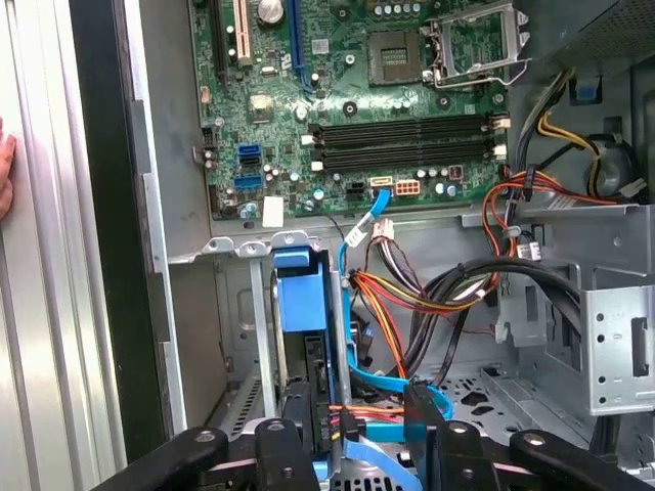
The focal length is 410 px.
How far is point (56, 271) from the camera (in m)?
0.356
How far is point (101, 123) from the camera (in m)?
0.174
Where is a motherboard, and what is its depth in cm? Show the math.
Position in the image: (325, 113)
Edges: (200, 111), (506, 95)
Apparent span = √((506 − 200)² + (111 − 95)²) = 306 px
Actual span ≈ 25.1 cm
Depth = focal length × actual span ÷ apparent span = 410 × 25.1 ÷ 306 = 33.6 cm
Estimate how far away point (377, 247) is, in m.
0.345
